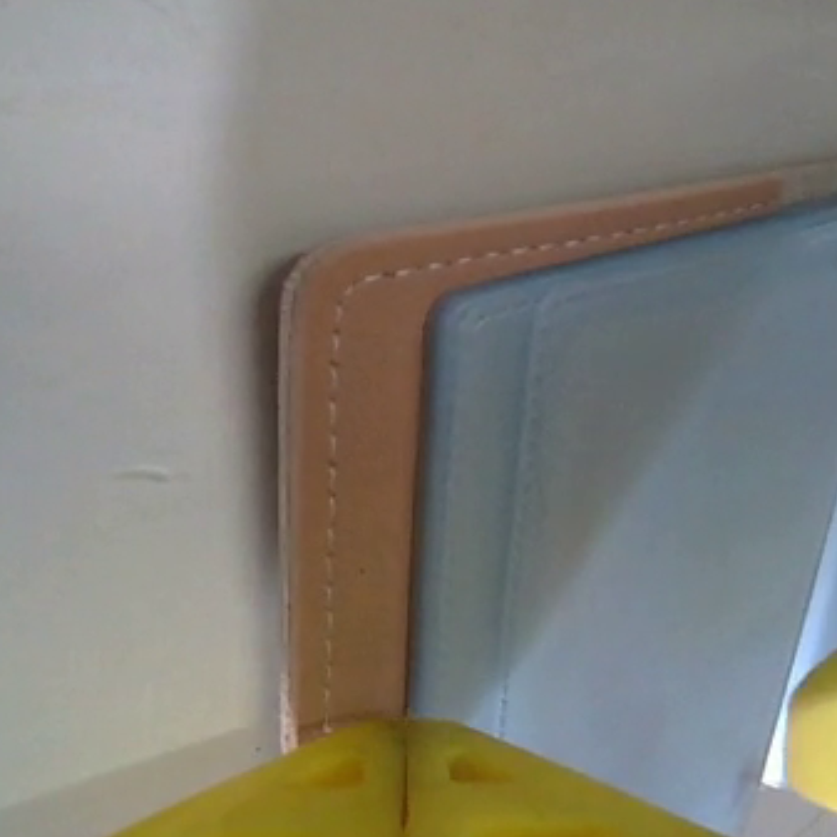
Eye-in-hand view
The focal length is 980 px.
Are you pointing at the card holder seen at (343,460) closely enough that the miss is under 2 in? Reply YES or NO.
YES
